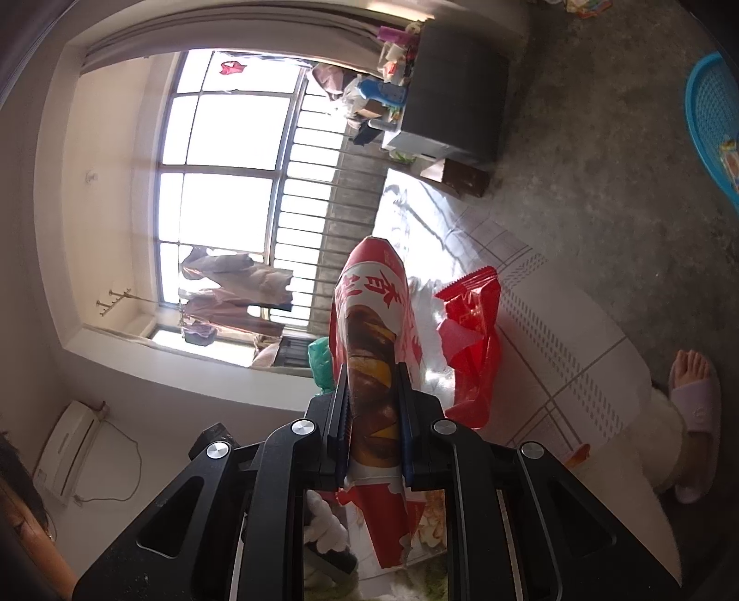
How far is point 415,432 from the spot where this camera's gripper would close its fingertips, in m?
0.053

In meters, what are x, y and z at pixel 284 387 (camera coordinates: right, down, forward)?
(-0.554, 0.492, 1.562)

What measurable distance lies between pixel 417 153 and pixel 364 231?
4.446 feet

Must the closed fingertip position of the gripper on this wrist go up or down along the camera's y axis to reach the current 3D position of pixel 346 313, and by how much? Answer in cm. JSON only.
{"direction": "up", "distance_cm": 3.3}

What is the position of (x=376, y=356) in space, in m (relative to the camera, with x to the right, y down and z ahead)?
(-0.001, 0.019, 0.103)

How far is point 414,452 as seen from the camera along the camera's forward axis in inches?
2.84

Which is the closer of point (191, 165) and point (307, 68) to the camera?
point (307, 68)

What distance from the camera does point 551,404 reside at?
11.9 centimetres

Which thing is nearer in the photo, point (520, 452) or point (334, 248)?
point (520, 452)

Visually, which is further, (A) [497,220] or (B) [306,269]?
(B) [306,269]

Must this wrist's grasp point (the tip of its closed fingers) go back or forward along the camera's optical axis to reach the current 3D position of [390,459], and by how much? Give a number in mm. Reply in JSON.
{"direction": "back", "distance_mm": 48}

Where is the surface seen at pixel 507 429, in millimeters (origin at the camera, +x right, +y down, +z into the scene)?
(74, 72, 140)

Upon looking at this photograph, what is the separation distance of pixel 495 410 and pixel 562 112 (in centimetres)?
89.7

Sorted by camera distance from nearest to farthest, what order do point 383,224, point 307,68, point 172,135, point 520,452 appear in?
point 520,452, point 383,224, point 307,68, point 172,135

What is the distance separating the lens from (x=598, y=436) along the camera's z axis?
90 mm

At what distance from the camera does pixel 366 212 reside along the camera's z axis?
2360 mm

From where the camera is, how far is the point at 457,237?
25.4 cm

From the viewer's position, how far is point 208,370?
1464mm

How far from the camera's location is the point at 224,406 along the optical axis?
1340mm

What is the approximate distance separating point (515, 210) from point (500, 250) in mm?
765

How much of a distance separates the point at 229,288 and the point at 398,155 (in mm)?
1645

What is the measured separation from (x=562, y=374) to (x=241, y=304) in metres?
2.380

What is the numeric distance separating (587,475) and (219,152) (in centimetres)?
286.5

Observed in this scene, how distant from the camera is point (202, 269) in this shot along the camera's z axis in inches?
70.48

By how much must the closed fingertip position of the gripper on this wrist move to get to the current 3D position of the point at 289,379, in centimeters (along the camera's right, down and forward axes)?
(-54.2, 42.4, 150.1)

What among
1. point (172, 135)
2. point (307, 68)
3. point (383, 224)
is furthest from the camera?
point (172, 135)

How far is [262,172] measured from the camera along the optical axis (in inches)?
85.92
